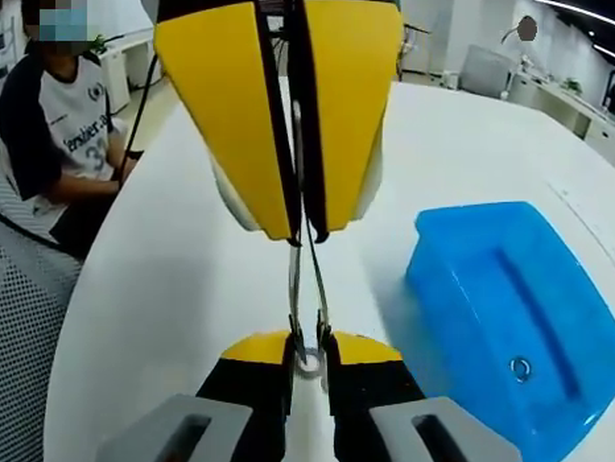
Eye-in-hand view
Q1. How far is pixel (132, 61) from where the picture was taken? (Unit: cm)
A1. Around 259.5 cm.

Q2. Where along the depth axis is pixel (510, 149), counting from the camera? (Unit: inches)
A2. It's 14.7 in away.

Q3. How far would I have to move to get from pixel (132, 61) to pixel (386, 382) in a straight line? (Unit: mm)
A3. Somewhere around 4072 mm.

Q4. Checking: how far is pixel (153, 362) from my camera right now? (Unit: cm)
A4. 13.4 cm or so.

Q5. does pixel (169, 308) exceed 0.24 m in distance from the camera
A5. no

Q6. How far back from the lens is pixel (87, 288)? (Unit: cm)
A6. Approximately 16.1 cm.

